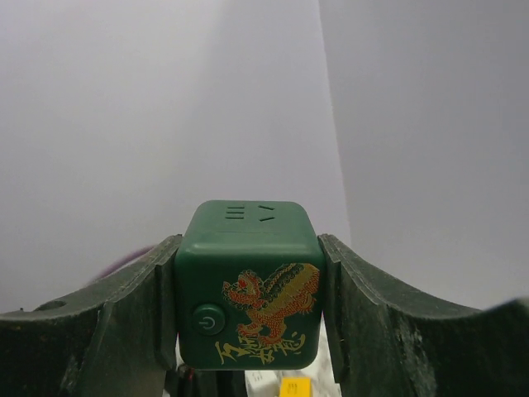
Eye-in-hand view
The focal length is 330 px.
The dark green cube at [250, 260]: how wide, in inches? 2.1 inches
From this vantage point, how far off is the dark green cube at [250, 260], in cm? 11.4 centimeters
